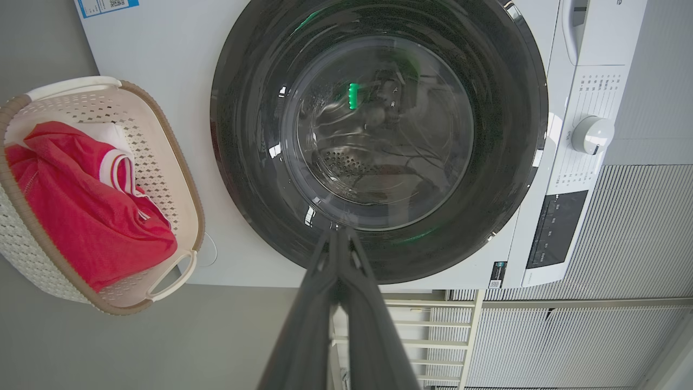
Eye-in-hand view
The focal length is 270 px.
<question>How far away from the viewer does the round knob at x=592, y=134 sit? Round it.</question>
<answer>34 centimetres</answer>
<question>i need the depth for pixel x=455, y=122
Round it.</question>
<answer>36 centimetres</answer>
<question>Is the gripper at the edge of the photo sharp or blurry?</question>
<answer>Somewhat blurry</answer>
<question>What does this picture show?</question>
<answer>A sideways view of a front-loading washing machine with a round glass door, a laundry basket holding clothing, and a dark gripper reaching in from the edge.</answer>
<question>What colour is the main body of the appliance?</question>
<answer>White</answer>
